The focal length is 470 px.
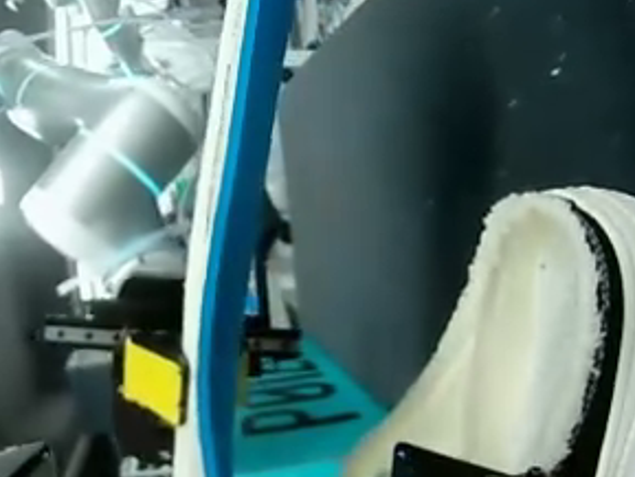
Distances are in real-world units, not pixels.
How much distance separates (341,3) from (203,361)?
222.5 centimetres

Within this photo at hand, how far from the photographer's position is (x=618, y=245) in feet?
0.388

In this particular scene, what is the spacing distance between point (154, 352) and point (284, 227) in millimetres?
1185

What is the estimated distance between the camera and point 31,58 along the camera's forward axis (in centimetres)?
48.1

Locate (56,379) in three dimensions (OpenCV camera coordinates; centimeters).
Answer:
(-323.2, 173.5, 493.9)

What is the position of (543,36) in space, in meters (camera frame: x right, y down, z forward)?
(0.102, -0.089, 0.173)

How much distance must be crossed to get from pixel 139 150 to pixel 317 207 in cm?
25.0

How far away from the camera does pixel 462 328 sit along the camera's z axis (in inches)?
7.01

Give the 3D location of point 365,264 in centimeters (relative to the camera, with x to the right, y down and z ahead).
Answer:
(4.5, 2.4, 42.9)

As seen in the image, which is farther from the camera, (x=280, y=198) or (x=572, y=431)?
(x=280, y=198)

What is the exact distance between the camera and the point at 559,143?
179 millimetres

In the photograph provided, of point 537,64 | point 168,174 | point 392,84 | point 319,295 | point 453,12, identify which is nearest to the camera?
point 537,64

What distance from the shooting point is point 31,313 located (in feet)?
15.282

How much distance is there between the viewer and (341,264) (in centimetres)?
49.7

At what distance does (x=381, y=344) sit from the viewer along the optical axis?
0.404 meters

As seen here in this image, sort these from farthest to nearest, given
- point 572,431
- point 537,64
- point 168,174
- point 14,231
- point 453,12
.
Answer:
point 14,231 > point 168,174 > point 453,12 > point 537,64 > point 572,431

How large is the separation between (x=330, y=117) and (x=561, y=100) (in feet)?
1.058

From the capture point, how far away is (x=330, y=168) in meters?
0.494

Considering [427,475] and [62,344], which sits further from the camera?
[62,344]

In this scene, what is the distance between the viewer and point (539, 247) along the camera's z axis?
0.474ft

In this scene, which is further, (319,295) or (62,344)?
(319,295)

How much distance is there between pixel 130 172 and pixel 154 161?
23mm

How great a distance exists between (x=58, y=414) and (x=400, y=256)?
18.310 ft
